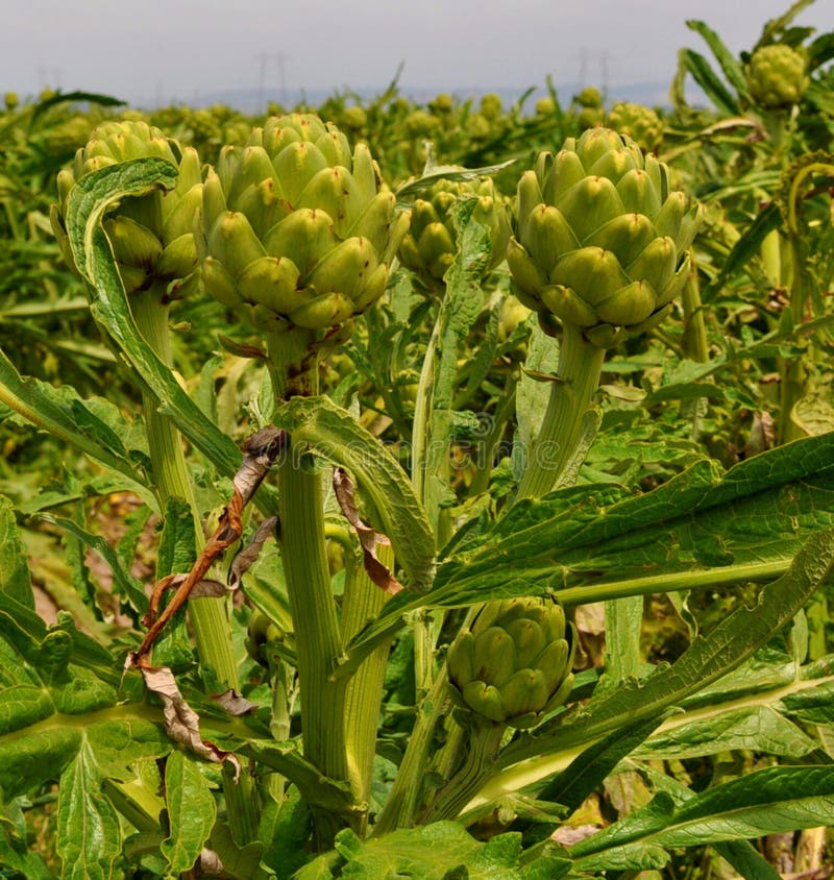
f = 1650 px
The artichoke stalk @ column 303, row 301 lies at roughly 79.1cm from the camera.
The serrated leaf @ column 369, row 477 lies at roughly 77.5cm from the camera.
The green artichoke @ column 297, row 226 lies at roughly 77.6cm from the camera.
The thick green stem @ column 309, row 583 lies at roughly 84.6cm from the camera.
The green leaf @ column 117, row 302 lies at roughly 83.6cm from the camera.
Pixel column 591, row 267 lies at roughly 88.6cm from the camera.
